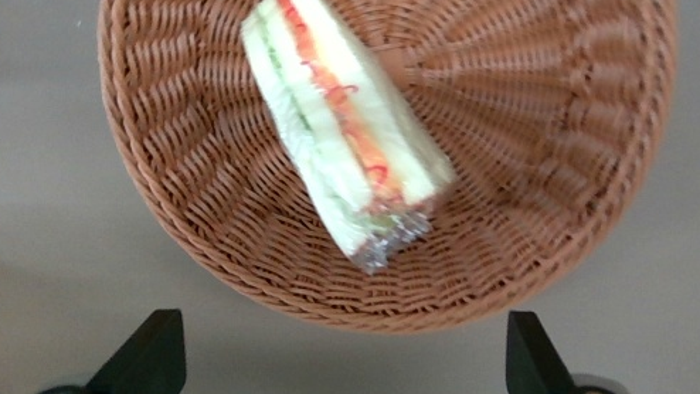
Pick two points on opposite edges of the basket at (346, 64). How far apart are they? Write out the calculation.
Real span ~ 28.7 cm
Endpoints: (101, 64), (673, 64)
Span in pixels = 673 - 101 = 572 px
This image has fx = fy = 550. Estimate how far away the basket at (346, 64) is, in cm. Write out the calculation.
Distance = focal length * real span / span in pixels = 550 * 28.7 / 572 = 27.6 cm
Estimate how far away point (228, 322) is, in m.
0.38
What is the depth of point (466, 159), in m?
0.33
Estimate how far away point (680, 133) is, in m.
0.34
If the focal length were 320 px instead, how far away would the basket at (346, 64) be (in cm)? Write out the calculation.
Distance = focal length * real span / span in pixels = 320 * 28.7 / 572 = 16.1 cm
